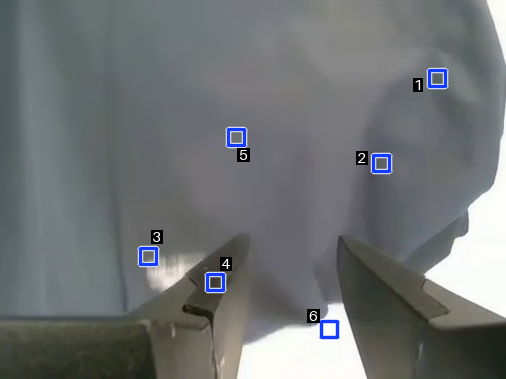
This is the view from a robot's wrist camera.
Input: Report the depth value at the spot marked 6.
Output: 18.7 centimetres
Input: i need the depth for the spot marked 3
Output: 18.8 centimetres
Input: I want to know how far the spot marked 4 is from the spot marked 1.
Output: 21.0 centimetres
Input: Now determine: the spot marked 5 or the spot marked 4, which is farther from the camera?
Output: The spot marked 5
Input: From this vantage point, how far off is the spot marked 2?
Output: 19.7 centimetres
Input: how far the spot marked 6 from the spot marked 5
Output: 12.1 centimetres
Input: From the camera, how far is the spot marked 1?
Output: 21.3 centimetres
